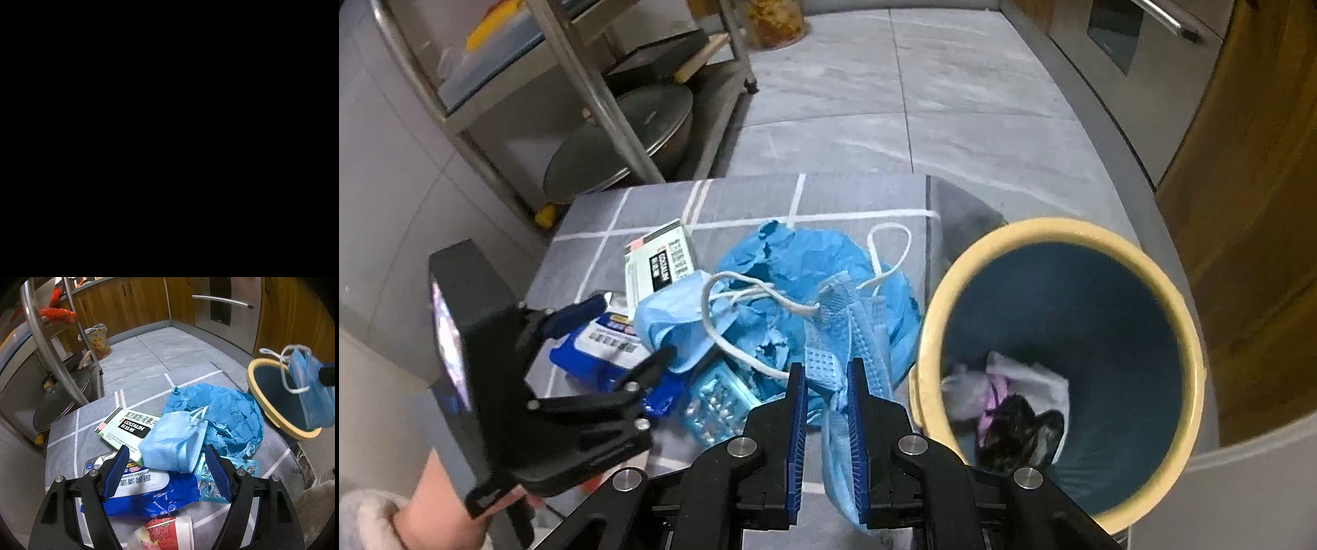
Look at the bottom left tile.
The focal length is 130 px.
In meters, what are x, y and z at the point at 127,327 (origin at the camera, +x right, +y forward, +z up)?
(-0.407, 1.075, 0.907)

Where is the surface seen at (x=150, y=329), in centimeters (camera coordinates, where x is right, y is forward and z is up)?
(-17.8, 120.5, 94.1)

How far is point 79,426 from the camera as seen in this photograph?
249 millimetres

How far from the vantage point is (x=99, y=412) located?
0.27 m

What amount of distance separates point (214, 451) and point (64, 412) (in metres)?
0.40

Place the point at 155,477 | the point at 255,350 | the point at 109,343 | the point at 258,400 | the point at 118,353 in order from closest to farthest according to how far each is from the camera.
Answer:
the point at 155,477 → the point at 258,400 → the point at 255,350 → the point at 118,353 → the point at 109,343

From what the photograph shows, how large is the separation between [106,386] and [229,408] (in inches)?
28.01

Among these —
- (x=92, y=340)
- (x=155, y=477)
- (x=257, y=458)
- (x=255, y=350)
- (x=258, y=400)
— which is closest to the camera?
(x=155, y=477)

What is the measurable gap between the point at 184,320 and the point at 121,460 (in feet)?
4.24

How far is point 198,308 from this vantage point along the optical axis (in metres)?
0.72

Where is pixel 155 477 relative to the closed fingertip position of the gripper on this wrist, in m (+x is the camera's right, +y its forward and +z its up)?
(-0.012, 0.005, -0.038)

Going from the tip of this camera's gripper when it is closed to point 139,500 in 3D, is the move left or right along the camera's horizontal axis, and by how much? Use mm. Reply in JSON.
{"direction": "left", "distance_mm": 30}

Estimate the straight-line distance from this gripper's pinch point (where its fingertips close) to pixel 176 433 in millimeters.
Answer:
23

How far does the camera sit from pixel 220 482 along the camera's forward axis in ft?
0.24

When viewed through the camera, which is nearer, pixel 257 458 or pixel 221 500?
pixel 221 500

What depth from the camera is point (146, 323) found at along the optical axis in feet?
3.68

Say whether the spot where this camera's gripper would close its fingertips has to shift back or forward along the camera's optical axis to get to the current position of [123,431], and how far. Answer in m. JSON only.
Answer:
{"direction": "forward", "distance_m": 0.054}

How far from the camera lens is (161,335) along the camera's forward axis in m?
1.10

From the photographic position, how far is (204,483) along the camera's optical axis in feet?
0.48

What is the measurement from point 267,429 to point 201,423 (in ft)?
0.47

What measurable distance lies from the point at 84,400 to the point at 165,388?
9.46 inches

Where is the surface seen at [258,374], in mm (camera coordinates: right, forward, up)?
(264, 282, 113)

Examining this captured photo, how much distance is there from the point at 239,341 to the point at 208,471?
774 mm

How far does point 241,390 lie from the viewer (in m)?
0.25

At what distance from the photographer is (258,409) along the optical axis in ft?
0.64

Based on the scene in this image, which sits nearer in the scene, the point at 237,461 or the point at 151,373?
the point at 237,461
